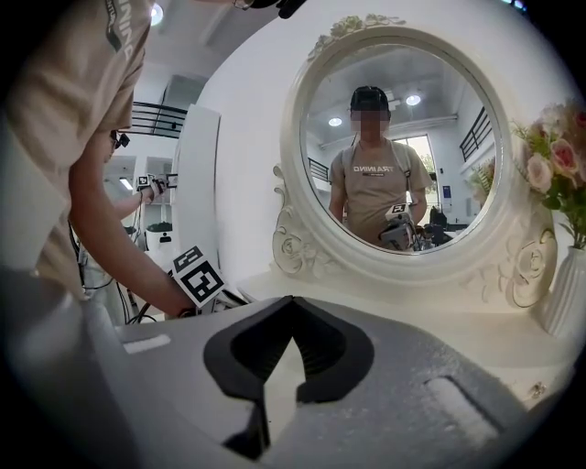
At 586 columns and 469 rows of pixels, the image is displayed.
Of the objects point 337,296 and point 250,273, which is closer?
point 337,296

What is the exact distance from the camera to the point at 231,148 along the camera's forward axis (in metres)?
0.679

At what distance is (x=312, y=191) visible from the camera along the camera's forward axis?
31.8 centimetres

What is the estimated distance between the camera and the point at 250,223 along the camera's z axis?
0.582 metres

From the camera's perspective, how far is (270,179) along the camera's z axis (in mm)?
476

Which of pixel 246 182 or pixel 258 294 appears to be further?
pixel 246 182

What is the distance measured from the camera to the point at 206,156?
0.778 metres

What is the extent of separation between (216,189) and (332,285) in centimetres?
88.8

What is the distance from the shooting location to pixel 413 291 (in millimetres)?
186

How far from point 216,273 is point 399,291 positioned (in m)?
0.324

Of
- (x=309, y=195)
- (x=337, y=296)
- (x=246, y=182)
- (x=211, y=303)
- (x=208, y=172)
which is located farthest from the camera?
(x=208, y=172)

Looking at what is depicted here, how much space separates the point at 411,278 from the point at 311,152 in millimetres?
355

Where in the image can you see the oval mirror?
(394, 137)

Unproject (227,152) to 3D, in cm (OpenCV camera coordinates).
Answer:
(-38.5, -45.7, 71.1)

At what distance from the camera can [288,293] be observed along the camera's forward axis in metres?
0.301

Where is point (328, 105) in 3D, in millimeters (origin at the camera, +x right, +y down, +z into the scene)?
(97, -342, 300)

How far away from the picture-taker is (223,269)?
0.838 metres

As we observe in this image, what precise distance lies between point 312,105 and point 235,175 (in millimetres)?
483
